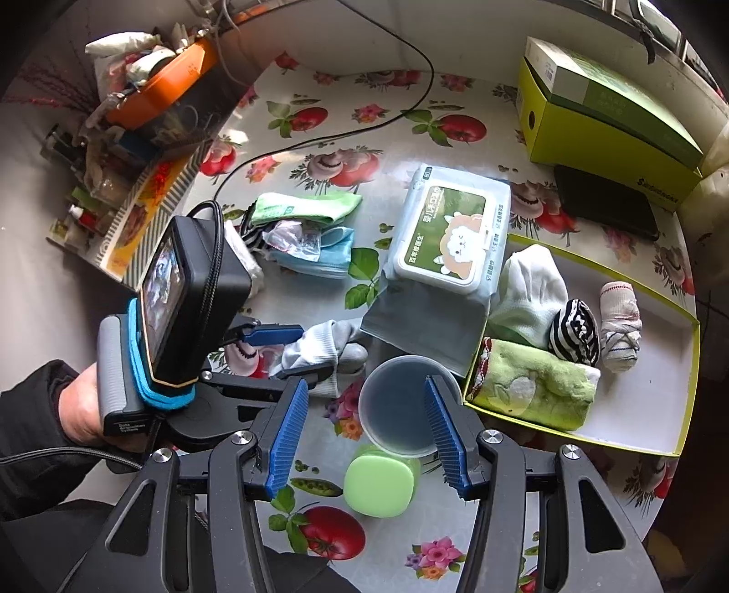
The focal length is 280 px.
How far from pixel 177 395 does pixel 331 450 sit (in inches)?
6.40

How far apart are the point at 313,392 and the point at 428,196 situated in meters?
0.195

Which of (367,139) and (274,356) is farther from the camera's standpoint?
(367,139)

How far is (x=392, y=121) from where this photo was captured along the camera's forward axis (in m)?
0.337

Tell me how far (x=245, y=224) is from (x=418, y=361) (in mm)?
258

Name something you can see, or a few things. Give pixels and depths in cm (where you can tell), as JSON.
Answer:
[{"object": "white sock", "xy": [528, 291], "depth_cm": 19.0}, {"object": "green towel", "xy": [537, 387], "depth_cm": 18.0}, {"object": "lidded clear tub", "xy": [400, 405]}, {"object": "pale roll", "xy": [620, 323]}, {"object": "green container", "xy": [379, 484], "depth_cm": 16.3}, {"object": "yellow-edged tray", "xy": [647, 401]}]

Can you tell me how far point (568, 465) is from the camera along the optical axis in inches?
2.21

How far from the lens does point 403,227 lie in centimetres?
21.2

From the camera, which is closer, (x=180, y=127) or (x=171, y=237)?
(x=171, y=237)

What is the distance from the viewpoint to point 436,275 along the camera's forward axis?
189mm

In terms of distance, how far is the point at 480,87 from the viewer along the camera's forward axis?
326 mm

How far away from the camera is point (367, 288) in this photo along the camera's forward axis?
27.1cm

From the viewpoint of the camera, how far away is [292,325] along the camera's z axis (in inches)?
9.95

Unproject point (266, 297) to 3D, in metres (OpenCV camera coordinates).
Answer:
(-0.108, -0.013, 0.295)

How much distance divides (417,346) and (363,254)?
116 millimetres

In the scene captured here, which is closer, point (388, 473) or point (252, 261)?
point (388, 473)

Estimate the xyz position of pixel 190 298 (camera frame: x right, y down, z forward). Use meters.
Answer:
(-0.068, -0.004, 0.095)

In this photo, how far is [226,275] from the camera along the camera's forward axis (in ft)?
0.341
